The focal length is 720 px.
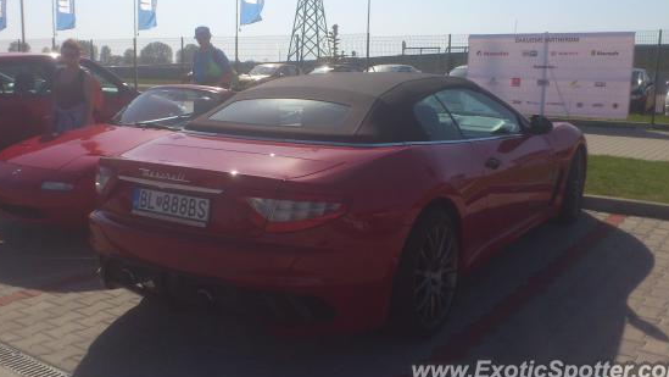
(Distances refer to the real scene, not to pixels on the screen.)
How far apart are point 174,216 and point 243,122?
990 mm

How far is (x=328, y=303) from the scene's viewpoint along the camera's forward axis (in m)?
3.33

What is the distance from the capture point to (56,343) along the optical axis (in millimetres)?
3944

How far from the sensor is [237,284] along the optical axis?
3.29 meters

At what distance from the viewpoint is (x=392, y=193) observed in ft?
11.6

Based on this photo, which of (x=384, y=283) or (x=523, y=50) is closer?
(x=384, y=283)

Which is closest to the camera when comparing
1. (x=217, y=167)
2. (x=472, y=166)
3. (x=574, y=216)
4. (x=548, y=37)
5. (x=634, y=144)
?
(x=217, y=167)

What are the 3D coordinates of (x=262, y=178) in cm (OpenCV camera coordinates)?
(-33, -5, 333)

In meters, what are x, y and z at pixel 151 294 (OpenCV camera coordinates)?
(-0.94, 0.55, 3.69)

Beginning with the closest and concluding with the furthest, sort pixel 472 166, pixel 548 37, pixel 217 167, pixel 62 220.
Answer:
pixel 217 167 → pixel 472 166 → pixel 62 220 → pixel 548 37

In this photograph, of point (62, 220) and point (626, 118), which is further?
point (626, 118)

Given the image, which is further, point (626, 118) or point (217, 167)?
point (626, 118)

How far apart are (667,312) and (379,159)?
86.8 inches

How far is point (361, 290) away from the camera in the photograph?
11.2ft

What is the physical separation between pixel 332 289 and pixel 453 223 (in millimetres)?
1112

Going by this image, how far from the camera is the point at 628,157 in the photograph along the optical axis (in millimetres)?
10392

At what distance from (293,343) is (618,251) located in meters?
3.10

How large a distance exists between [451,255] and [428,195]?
1.72 ft

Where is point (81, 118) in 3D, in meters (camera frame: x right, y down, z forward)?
(-2.74, -0.75, 7.72)

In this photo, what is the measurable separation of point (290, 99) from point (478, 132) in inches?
51.5

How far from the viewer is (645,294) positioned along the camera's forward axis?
4.82 m

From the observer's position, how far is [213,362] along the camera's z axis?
12.2ft

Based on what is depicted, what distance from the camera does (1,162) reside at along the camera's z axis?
19.7ft
